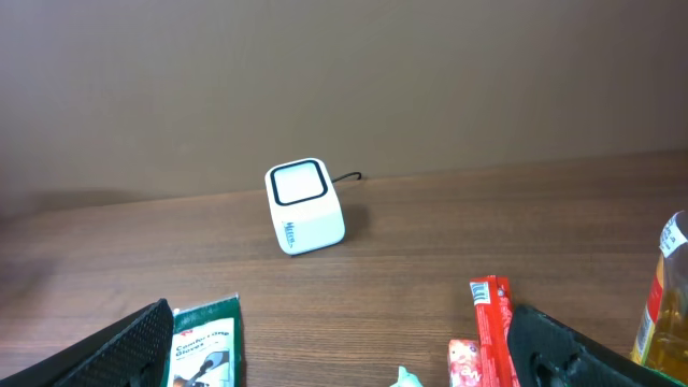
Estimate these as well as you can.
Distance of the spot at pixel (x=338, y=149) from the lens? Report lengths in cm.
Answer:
About 63.4 cm
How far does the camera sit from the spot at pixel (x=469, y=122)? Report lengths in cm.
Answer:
About 57.2 cm
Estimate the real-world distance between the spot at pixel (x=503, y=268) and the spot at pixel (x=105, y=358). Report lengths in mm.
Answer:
About 377 mm
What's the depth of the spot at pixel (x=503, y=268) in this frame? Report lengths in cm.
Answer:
About 37.1 cm
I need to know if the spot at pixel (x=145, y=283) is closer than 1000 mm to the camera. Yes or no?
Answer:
Yes
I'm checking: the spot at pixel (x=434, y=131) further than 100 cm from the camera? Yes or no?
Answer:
No
